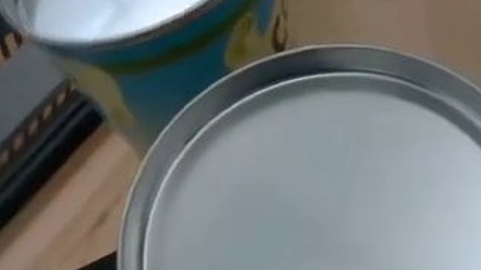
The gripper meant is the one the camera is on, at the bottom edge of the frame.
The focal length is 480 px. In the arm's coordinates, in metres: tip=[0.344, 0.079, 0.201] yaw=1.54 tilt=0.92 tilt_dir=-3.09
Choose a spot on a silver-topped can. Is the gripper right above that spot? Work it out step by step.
Silver-topped can: at (340, 236)
Going straight down, the gripper lands at: (350, 264)
Gap right in the picture ≈ -0.001 m
Gap up in the picture ≈ -0.005 m, after correcting for the viewing angle (in raw pixels, the point is above the landing spot)
Picture right, in the arm's axes = (cos(yaw), sin(yaw)) = (cos(1.54), sin(1.54)) = (0.031, 1.000)
Picture up, in the arm's axes = (-sin(yaw), cos(yaw)) = (-1.000, 0.031)
Move = gap right * picture right + gap up * picture up = -0.001 * (0.031, 1.000) + (-0.005) * (-1.000, 0.031) = (0.005, -0.001) m
Goal = tip + move = (0.344, 0.079) + (0.005, -0.001) = (0.349, 0.078) m
Length of the move = sqrt(0.005^2 + (-0.001)^2) = 0.005 m
Lined up (within 0.02 m)? 0.005 < 0.02, so yes
